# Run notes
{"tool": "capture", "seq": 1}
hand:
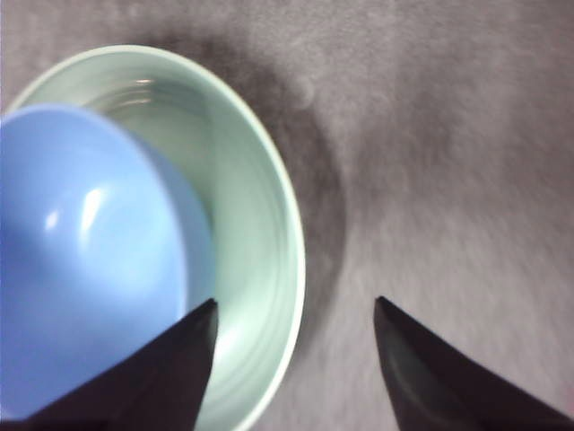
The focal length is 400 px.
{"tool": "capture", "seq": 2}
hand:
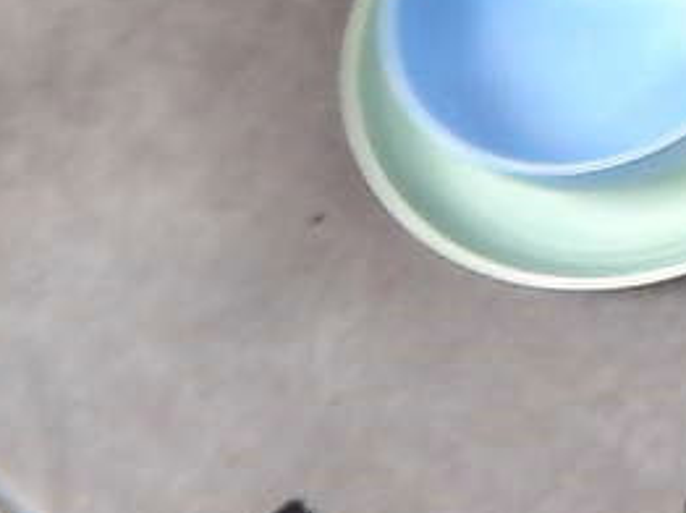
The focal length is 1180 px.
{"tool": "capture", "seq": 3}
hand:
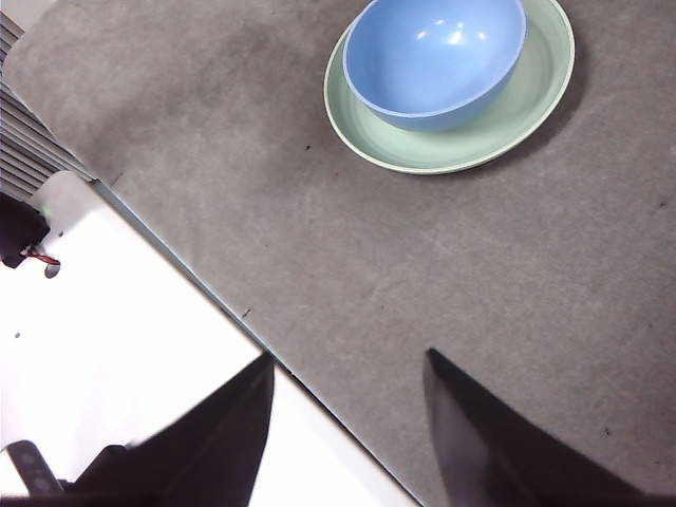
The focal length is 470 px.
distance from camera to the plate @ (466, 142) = 15.0 inches
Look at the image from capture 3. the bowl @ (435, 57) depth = 16.2 inches
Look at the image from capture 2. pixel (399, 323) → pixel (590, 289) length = 2.8 inches
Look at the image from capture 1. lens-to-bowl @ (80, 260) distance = 9.3 inches
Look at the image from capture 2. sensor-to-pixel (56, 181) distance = 20.4 inches
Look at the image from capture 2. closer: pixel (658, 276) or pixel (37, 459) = pixel (658, 276)
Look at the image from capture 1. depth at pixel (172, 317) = 8.5 inches
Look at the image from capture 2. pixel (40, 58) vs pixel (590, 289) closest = pixel (590, 289)
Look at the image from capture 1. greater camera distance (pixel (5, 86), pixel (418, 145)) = pixel (5, 86)
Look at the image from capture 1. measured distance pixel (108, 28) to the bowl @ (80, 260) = 5.3 inches
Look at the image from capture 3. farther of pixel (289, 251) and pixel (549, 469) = pixel (289, 251)
